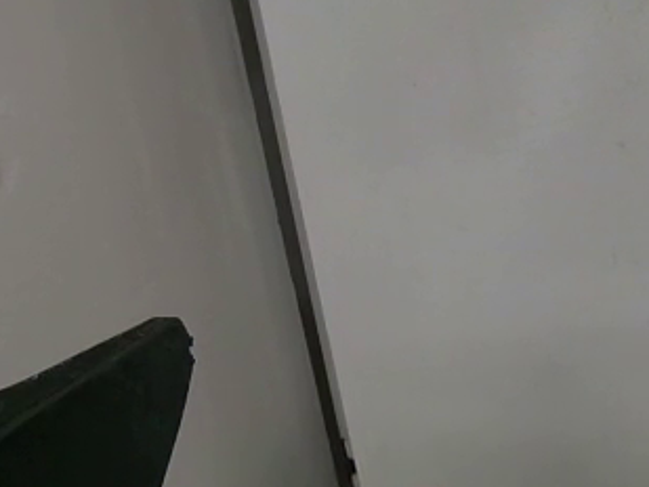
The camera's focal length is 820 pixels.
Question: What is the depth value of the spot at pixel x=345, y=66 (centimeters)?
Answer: 37cm

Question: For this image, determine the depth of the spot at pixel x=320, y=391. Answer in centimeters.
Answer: 50cm

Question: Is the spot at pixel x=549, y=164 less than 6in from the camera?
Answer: no

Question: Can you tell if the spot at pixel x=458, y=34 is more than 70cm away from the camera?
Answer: no

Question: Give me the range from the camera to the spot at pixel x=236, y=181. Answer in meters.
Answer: 0.49m

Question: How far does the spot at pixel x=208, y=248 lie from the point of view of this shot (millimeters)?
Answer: 475mm

